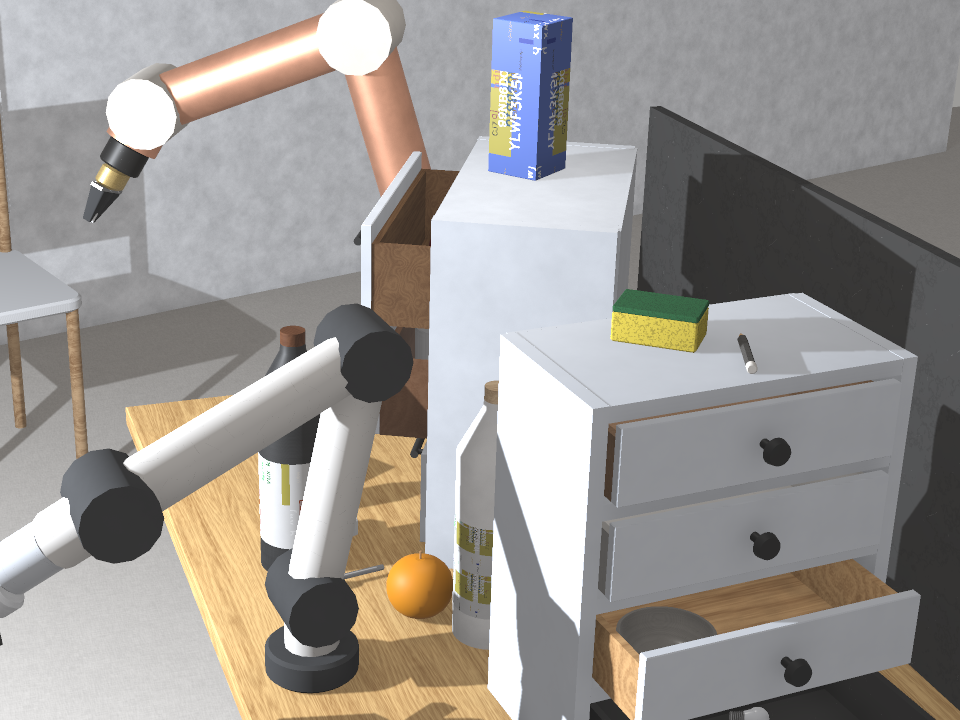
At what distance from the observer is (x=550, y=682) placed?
161.4cm

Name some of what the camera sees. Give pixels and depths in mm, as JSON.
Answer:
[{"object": "pencil", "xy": [747, 354], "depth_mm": 1557}]

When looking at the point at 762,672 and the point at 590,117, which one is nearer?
the point at 762,672

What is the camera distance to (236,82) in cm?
237.7

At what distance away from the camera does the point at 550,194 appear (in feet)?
6.432

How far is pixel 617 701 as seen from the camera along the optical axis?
1543 millimetres

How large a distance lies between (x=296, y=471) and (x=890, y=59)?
5.041 meters

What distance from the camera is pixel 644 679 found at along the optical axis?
58.32 inches

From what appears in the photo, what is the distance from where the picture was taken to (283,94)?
4788 millimetres

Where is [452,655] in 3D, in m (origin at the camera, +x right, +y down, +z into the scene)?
(-0.031, 0.337, 1.831)

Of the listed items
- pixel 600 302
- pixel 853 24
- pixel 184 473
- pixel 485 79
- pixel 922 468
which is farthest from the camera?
pixel 853 24

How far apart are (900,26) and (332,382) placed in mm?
5278

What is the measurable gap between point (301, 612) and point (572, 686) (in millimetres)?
320

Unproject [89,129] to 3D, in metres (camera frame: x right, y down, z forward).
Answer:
(-1.082, -0.639, 4.451)

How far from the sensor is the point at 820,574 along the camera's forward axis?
1.733 meters

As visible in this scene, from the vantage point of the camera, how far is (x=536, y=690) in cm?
164.9

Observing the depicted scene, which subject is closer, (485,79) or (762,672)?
(762,672)

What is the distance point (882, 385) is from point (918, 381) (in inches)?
16.65
